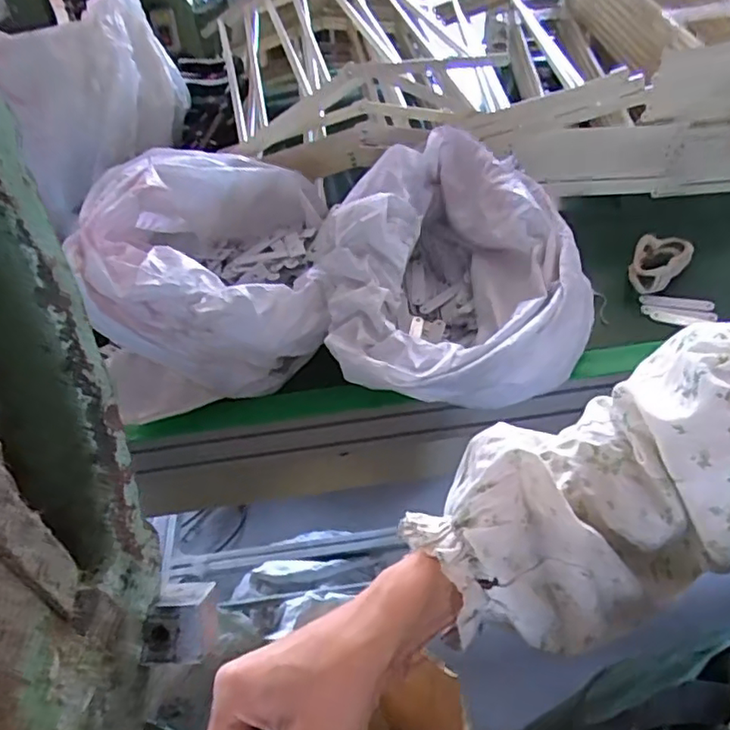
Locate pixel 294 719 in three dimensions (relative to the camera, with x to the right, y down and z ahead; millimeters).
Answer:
(-32, 159, 272)

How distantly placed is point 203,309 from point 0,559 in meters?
0.525

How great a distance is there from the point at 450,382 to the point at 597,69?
101.7 centimetres

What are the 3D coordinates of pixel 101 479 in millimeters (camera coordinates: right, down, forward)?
(-78, 34, 179)

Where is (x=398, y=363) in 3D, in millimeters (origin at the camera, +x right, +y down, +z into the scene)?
(35, -2, 627)

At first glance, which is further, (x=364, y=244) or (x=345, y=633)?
(x=364, y=244)

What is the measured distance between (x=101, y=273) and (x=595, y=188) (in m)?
0.743

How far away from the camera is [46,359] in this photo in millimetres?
168

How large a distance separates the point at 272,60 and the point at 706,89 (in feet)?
3.304

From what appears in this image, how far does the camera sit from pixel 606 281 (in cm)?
90.5

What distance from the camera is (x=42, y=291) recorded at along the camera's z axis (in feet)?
0.519

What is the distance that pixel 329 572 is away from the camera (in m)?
1.314

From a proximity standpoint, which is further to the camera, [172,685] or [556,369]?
[172,685]

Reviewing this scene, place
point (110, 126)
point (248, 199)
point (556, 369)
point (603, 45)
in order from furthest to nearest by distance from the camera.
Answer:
point (603, 45) → point (110, 126) → point (248, 199) → point (556, 369)

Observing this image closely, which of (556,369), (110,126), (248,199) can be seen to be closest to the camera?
(556,369)

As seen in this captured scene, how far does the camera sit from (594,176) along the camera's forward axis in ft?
3.054

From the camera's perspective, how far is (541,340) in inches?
24.23

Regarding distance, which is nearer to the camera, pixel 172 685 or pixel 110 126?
pixel 110 126

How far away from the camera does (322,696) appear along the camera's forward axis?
0.275m

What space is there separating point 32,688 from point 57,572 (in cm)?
2.4

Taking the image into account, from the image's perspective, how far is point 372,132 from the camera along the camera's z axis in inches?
35.24

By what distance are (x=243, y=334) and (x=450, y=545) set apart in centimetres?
39.1

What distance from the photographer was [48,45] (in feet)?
3.068
